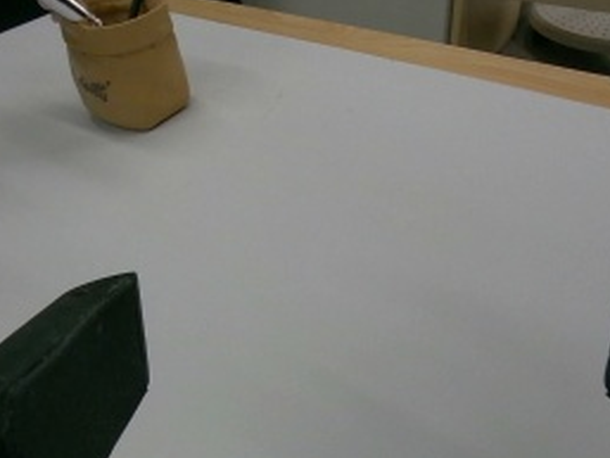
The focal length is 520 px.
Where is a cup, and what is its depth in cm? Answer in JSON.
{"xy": [126, 62], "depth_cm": 34.7}
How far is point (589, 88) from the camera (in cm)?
42.5
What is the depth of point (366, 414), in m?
0.210
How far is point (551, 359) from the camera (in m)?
0.223
